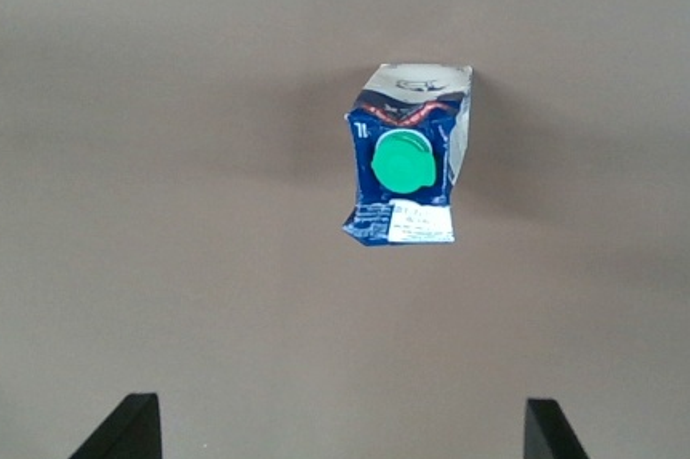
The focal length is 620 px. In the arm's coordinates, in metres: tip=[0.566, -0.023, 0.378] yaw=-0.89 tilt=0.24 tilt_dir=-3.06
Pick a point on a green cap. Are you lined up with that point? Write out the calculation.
Green cap: at (402, 162)
Spot straight below the gripper: (412, 194)
Gap right in the image ~ -0.005 m
Gap up in the image ~ 0.019 m
Image right, in the arm's axes = (cos(yaw), sin(yaw)) = (cos(-0.89), sin(-0.89)) = (0.629, -0.777)
Image up, in the arm's axes = (-sin(yaw), cos(yaw)) = (0.777, 0.629)
Move = gap right * image right + gap up * image up = -0.005 * (0.629, -0.777) + 0.019 * (0.777, 0.629) = (0.012, 0.016) m
Target = tip + move = (0.566, -0.023) + (0.012, 0.016) = (0.578, -0.007) m
Length of the move = sqrt(0.012**2 + 0.016**2) = 0.02000 m
Lined up (within 0.02 m)? 0.02000 >= 0.02, so no
